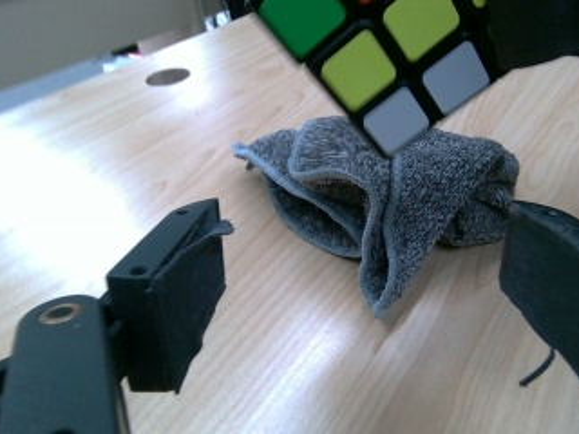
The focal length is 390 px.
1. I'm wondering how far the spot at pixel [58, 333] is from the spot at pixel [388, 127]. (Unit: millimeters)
85
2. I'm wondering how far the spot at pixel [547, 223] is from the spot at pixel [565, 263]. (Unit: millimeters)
10
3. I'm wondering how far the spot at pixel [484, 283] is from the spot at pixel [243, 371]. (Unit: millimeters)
128
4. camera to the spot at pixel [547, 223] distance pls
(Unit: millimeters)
77
